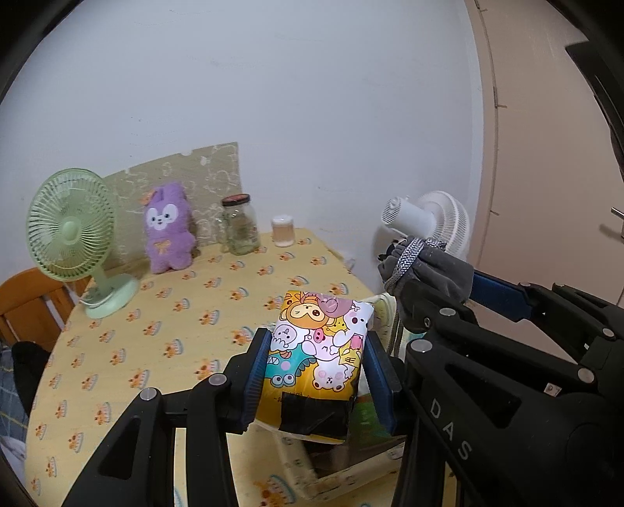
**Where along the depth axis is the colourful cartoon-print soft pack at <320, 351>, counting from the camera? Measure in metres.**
0.106 metres.

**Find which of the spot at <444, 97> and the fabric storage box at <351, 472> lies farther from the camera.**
The spot at <444, 97>.

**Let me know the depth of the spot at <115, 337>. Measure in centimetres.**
32.2 centimetres.

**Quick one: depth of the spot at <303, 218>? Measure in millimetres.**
723 millimetres.

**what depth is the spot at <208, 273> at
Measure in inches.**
19.9 inches.

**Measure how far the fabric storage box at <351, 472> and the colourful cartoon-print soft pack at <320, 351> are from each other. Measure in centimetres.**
8.2 centimetres.

